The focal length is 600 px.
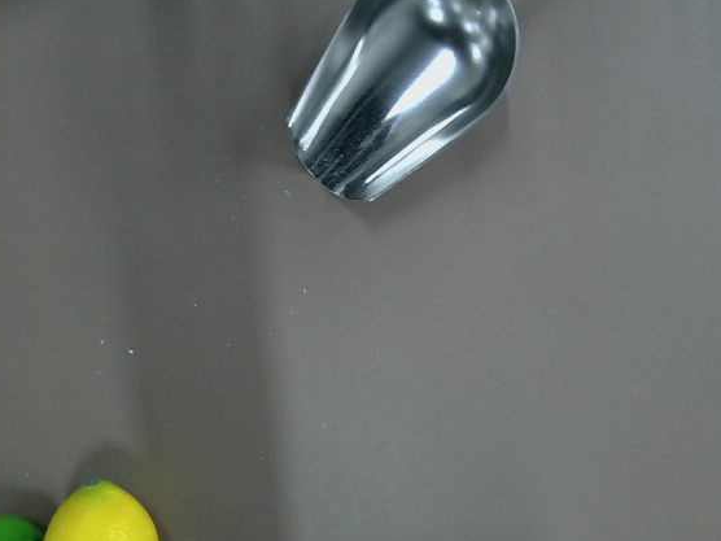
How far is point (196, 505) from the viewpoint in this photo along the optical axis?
395mm

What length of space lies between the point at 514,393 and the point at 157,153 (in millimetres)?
275

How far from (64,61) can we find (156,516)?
29.9 centimetres

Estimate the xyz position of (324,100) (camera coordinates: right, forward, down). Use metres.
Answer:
(-0.021, 0.359, -0.102)

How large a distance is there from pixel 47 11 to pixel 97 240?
148 mm

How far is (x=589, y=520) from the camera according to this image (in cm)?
39.3

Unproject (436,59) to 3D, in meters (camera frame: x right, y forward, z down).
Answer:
(0.045, 0.354, -0.125)

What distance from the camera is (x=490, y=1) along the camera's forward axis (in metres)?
0.334

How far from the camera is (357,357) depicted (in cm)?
38.8

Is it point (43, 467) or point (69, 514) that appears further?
point (43, 467)

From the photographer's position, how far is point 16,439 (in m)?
0.394

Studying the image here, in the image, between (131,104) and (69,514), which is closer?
(69,514)

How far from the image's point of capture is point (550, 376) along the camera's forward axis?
38.7cm

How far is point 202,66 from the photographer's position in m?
0.377

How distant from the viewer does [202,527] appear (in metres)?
0.396

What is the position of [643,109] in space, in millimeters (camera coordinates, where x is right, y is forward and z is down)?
(178, 376, -101)

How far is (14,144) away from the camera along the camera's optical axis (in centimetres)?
38.2

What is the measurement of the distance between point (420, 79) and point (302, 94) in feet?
0.234

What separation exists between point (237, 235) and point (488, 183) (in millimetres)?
163

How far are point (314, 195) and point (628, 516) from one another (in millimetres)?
293
